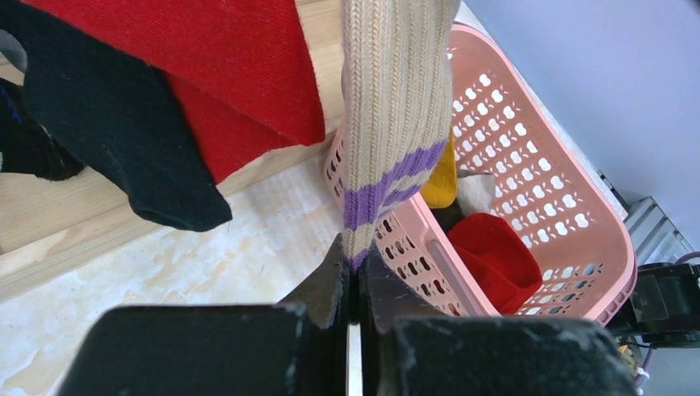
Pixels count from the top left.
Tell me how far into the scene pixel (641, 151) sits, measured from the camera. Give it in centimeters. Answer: roughly 63.3 centimeters
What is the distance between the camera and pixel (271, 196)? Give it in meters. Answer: roughly 0.402 meters
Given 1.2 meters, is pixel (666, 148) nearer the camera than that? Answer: yes
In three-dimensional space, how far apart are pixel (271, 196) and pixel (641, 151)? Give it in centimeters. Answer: roughly 65.6 centimeters
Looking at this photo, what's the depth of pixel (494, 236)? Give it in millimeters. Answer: roughly 360 millimeters
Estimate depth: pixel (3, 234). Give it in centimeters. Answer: roughly 30.0 centimeters
